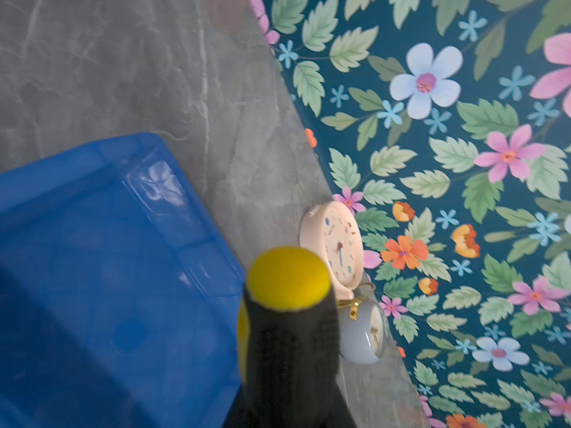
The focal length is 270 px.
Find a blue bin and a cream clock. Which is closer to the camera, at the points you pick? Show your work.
Blue bin: pixel (84, 272), depth: about 16.8 cm
Cream clock: pixel (328, 234), depth: about 36.7 cm
Depths: 16.8 < 36.7
Closer: blue bin
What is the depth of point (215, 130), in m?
0.284
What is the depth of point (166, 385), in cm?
19.5
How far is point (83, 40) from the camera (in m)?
0.198
